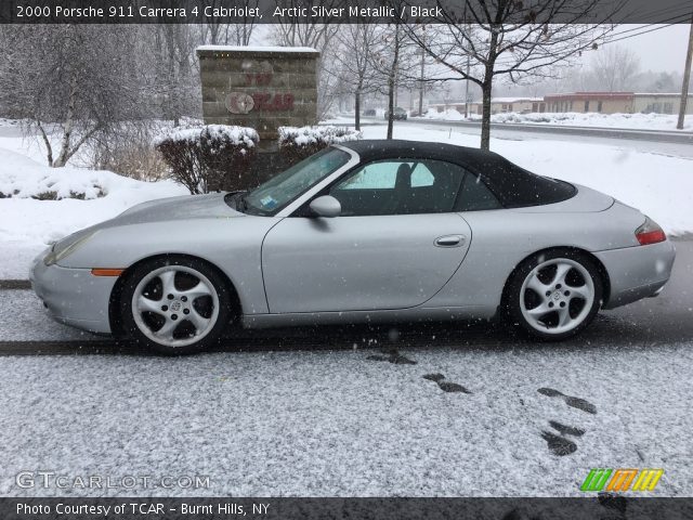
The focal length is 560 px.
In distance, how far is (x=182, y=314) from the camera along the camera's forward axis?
3.42m

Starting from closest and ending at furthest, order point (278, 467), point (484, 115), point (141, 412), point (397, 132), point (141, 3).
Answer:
1. point (278, 467)
2. point (141, 412)
3. point (484, 115)
4. point (141, 3)
5. point (397, 132)

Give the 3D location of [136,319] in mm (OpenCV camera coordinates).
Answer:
(-1269, 357, 3393)

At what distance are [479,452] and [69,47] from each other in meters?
11.7

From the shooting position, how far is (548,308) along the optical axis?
3691mm

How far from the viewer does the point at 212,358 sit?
11.4 feet

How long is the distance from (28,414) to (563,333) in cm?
318

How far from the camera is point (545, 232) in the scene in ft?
11.8

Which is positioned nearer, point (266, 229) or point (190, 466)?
point (190, 466)

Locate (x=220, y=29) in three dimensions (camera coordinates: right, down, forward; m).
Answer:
(-9.92, -18.10, 44.06)

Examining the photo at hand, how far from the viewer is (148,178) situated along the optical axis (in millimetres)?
12492

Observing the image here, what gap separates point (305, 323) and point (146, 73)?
523 inches

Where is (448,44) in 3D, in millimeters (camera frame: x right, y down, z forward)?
(1955, -4106, 10703)

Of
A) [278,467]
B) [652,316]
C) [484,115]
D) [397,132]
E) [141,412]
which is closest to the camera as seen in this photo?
[278,467]

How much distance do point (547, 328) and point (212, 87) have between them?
1035 cm

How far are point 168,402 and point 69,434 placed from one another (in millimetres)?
482

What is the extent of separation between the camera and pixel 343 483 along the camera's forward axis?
2.23m

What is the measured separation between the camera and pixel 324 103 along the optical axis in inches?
1599

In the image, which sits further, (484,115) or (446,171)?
(484,115)

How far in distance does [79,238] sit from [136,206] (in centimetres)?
88

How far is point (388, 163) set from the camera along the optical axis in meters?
3.78

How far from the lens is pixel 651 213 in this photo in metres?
8.38

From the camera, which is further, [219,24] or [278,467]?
[219,24]
